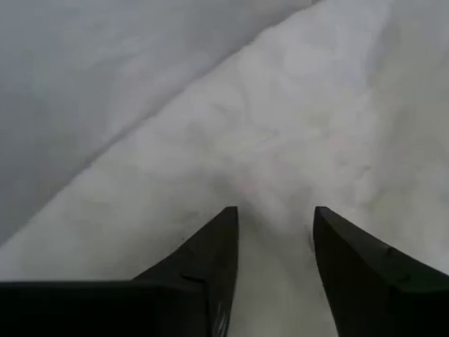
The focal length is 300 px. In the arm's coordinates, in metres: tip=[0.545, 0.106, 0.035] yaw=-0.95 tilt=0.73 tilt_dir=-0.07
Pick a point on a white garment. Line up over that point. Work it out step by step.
White garment: pixel (366, 116)
Spot straight below the gripper: (270, 220)
Gap right in the image ≈ 0.052 m
Gap up in the image ≈ 0.049 m
Image right, in the arm's axes = (cos(yaw), sin(yaw)) = (cos(-0.95), sin(-0.95)) = (0.582, -0.813)
Image up, in the arm's axes = (-sin(yaw), cos(yaw)) = (0.813, 0.582)
Move = gap right · image right + gap up · image up = 0.052 · (0.582, -0.813) + 0.049 · (0.813, 0.582) = (0.070, -0.014) m
New position = tip + move = (0.545, 0.106) + (0.070, -0.014) = (0.615, 0.092) m
Distance to move = √(0.070² + (-0.014)²) = 0.071 m
Already lined up (within 0.02 m)? 0.071 ≥ 0.02, so no
